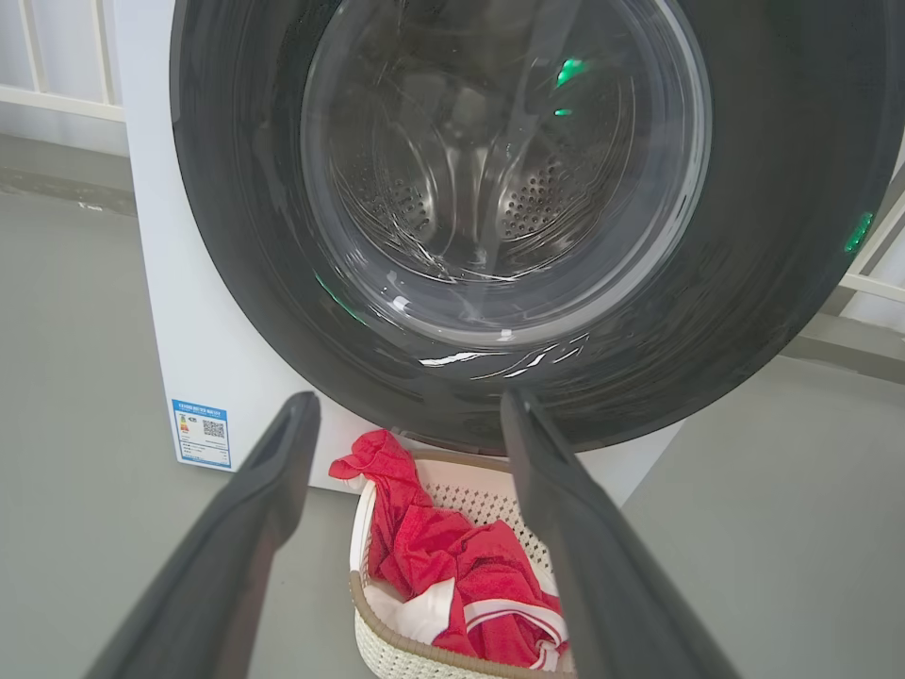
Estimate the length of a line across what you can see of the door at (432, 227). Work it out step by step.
Physical span ~ 50.0 cm
Edges: (198, 227), (867, 227)
Span in the image = 867 - 198 = 669 px
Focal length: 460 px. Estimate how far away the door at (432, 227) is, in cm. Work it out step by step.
Depth = focal length * physical span / span in the image = 460 * 50.0 / 669 = 34.4 cm
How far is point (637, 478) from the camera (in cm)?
59.1
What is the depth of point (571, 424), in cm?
43.0
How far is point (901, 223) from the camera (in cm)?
129.9
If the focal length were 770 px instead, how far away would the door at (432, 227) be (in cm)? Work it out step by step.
Depth = focal length * physical span / span in the image = 770 * 50.0 / 669 = 57.5 cm
